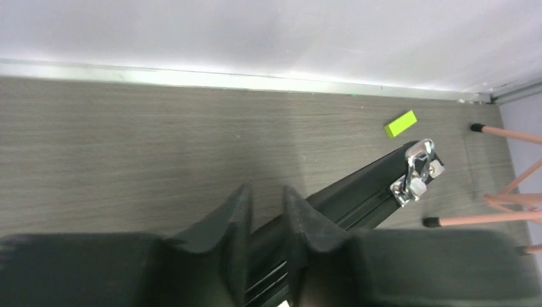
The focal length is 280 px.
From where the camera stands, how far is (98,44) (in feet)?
1.021

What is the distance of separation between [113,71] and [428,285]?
1.333ft

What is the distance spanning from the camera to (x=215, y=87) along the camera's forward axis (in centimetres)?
40.2

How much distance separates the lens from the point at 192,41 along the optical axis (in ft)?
1.075

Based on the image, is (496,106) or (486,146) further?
(496,106)

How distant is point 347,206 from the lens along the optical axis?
6.46 inches

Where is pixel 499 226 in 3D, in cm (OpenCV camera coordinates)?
(50.5, 15.9, 60.3)

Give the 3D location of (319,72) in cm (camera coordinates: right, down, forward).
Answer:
(7.9, -13.2, 44.8)

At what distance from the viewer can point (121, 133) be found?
0.342 meters

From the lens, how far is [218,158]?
38.4 centimetres

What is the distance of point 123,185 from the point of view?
332 millimetres

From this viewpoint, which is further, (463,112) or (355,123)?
(463,112)

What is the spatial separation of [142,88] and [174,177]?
125 millimetres

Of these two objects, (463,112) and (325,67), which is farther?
(463,112)

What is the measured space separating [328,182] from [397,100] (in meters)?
0.240

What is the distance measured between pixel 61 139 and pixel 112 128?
54 mm

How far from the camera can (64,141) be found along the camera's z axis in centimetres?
31.6

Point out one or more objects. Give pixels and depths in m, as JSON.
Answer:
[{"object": "silver latch", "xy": [416, 173], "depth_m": 0.172}]
